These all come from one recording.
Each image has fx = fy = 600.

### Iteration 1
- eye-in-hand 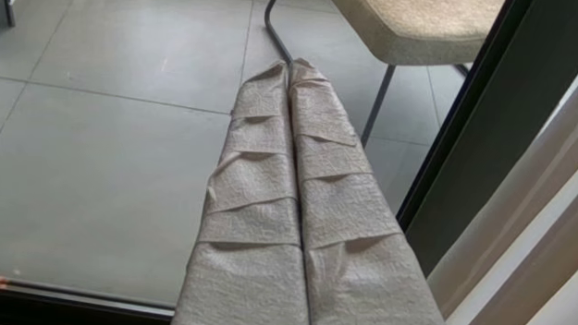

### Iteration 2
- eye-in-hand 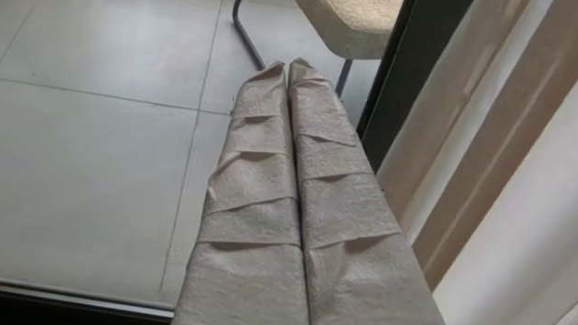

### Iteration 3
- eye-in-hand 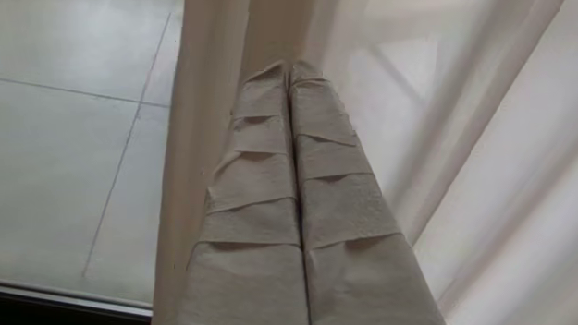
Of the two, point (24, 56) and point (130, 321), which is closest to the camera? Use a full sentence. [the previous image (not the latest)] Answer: Weighing point (24, 56) against point (130, 321) for camera distance, the nearer is point (130, 321).
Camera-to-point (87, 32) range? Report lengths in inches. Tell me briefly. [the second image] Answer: The camera depth at point (87, 32) is 67.7 inches.

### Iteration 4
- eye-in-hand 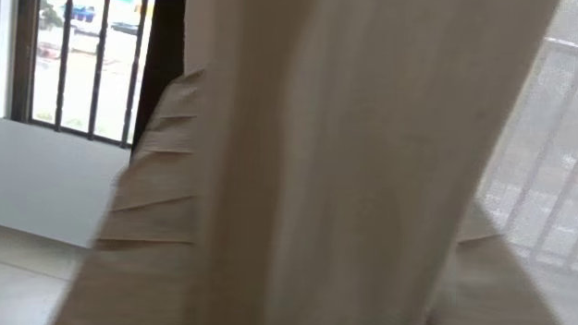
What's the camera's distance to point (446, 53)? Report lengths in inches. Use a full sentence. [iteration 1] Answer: From where the picture was taken, point (446, 53) is about 54.9 inches away.

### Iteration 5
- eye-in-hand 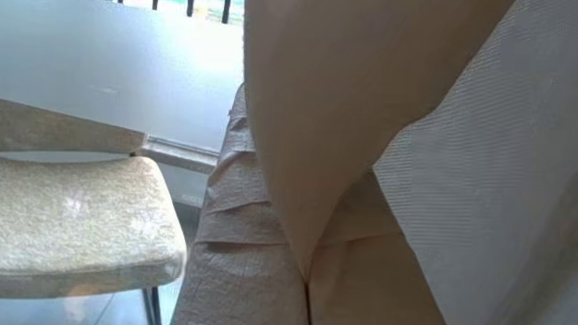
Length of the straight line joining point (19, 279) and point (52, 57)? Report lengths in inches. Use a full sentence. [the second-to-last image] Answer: A string stretched from point (19, 279) to point (52, 57) would measure 28.9 inches.
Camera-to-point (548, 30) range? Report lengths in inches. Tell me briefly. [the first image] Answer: Judging by eye, point (548, 30) is 23.3 inches from the camera.
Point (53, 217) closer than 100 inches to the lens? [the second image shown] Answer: yes
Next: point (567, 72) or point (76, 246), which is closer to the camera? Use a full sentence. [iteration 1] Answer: For point (567, 72) versus point (76, 246), closer to the camera is point (567, 72).
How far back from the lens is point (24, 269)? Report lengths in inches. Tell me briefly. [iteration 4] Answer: The z-distance from the camera to point (24, 269) is 73.8 inches.
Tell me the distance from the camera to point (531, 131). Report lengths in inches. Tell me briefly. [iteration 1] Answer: The camera depth at point (531, 131) is 27.0 inches.
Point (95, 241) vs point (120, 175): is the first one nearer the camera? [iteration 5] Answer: yes
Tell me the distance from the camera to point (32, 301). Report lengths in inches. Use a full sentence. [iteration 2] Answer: Seen from the camera, point (32, 301) lies at a depth of 43.5 inches.
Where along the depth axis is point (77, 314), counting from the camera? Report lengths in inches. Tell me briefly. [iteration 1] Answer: Judging by eye, point (77, 314) is 44.1 inches from the camera.
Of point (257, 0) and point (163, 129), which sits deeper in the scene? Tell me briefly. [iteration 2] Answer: For point (257, 0) versus point (163, 129), the deeper object is point (257, 0).
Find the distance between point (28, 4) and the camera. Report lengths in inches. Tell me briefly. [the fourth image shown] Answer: The camera sees point (28, 4) at a depth of 74.2 inches.
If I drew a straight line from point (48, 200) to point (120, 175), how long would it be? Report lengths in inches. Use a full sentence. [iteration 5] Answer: In the real scene, point (48, 200) and point (120, 175) are separated by 8.7 inches, point to point.
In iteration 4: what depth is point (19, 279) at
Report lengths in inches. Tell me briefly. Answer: Point (19, 279) sits 72.4 inches from the camera.
